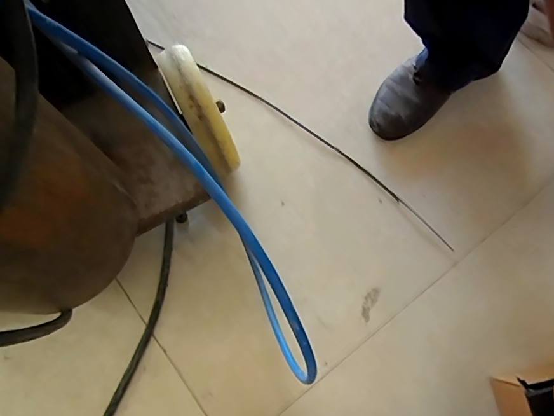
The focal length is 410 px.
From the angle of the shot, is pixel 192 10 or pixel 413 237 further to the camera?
pixel 192 10

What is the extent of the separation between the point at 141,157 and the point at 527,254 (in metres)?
0.608

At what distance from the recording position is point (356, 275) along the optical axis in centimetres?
64.3

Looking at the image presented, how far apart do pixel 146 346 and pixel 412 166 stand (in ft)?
1.670

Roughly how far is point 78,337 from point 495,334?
623 mm

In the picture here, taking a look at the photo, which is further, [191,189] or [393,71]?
[393,71]

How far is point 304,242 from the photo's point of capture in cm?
65.7

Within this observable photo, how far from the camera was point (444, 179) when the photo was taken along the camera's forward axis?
0.688 meters

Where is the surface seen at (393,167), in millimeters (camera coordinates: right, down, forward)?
(196, -68, 693)

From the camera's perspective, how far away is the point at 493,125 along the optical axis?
0.725 meters

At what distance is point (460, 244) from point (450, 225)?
1.33 inches

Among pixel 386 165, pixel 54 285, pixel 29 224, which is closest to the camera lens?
pixel 29 224

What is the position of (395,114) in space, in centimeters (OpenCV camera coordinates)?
(19.3, -15.1, 67.1)

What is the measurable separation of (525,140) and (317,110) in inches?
14.41

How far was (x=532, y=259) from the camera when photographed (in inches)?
25.72

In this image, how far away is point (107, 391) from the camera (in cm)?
59.6

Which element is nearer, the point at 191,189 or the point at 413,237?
the point at 191,189

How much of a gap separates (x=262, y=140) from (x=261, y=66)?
0.168m

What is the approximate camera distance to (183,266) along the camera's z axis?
64.5 centimetres

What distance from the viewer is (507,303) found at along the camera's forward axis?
2.085 ft

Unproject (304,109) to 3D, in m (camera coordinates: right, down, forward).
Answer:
(0.049, -0.173, 0.729)

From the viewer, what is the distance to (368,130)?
70.7 centimetres

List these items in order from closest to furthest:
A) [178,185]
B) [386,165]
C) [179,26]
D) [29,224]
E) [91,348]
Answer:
[29,224] → [178,185] → [91,348] → [386,165] → [179,26]
